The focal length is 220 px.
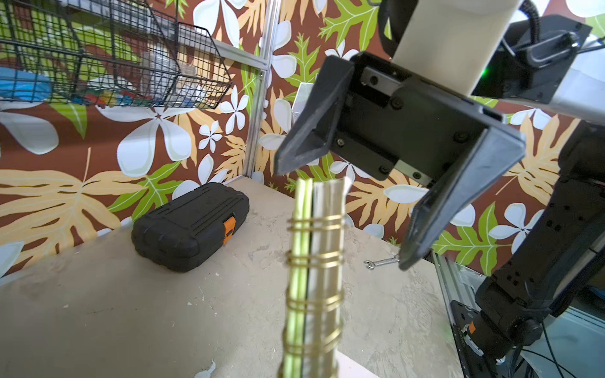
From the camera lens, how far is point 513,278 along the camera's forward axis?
1.219ft

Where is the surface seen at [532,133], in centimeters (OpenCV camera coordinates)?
(54.9, -12.5, 51.9)

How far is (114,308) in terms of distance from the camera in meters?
0.315

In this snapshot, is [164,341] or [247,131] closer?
[164,341]

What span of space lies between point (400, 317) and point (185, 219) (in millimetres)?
468

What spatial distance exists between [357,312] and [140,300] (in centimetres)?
37.6

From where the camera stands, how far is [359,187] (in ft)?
2.346

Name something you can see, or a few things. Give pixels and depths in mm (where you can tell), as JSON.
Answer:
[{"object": "black ribbed case", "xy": [189, 227], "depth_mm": 401}, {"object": "green calendar", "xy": [312, 280]}]

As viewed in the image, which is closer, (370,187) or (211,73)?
(211,73)

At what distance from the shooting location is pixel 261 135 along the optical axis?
802 millimetres

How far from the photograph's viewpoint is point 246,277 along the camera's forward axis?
41.8cm

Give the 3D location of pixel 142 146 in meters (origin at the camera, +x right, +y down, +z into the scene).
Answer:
(-0.349, -0.088, 0.466)

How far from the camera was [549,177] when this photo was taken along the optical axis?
530 millimetres

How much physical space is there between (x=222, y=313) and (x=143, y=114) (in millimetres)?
402

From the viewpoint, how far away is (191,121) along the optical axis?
555mm

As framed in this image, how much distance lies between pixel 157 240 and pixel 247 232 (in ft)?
0.629

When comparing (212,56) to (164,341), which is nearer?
(164,341)

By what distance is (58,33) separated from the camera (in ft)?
0.928
